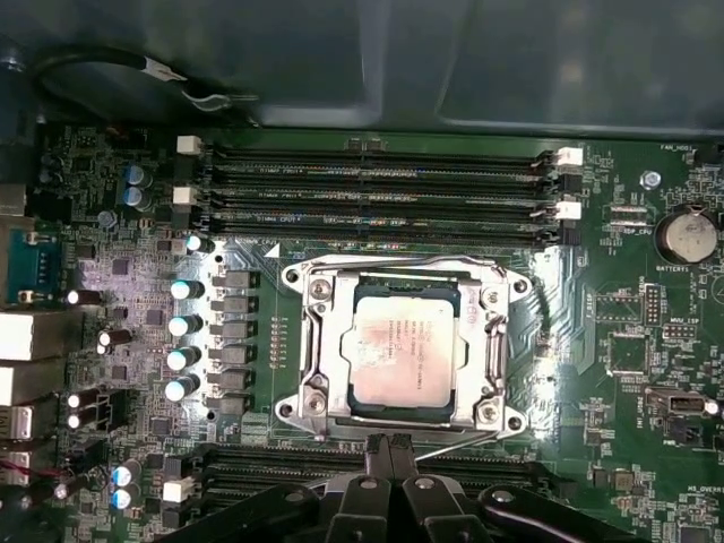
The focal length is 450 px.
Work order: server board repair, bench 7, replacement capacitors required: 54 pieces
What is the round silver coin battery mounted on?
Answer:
The green circuit board
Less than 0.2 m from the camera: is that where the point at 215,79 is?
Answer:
yes
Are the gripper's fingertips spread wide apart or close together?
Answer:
Close together
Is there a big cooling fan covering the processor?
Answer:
No, the processor is uncovered.
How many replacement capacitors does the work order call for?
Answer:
54 pieces
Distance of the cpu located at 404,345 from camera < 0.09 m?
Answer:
no
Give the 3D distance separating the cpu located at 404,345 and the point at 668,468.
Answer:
roughly 0.120 m
